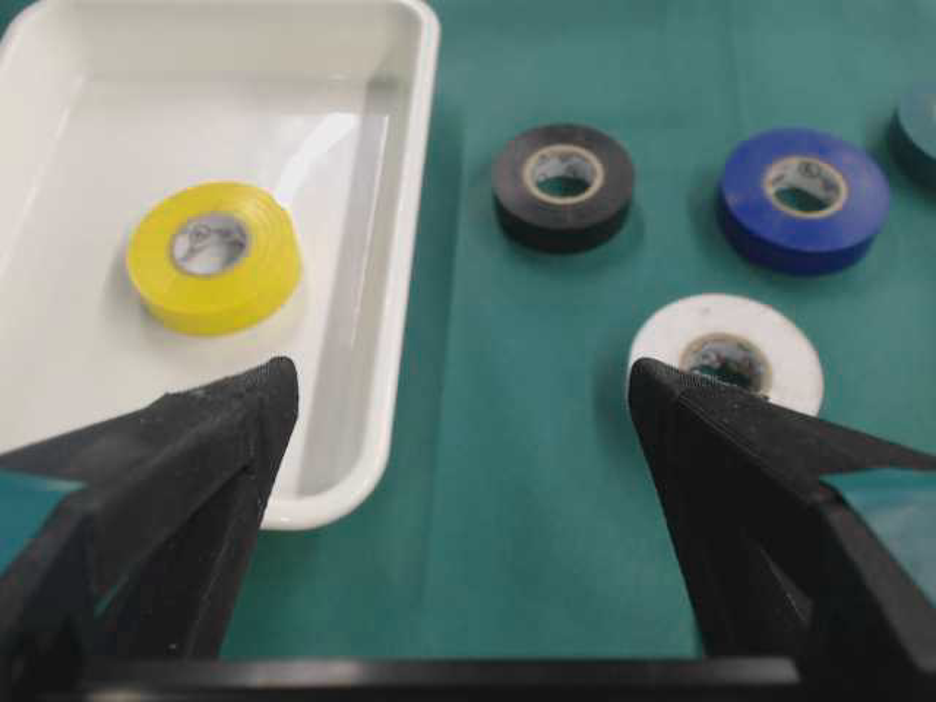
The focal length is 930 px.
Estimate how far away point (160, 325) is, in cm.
42.1
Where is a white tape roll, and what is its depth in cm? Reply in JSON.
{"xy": [726, 337], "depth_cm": 38.7}
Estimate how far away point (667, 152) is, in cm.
46.8
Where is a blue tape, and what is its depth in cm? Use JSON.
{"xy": [778, 237], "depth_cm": 41.3}
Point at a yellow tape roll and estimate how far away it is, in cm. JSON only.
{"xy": [212, 256], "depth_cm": 43.4}
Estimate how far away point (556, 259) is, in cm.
43.5
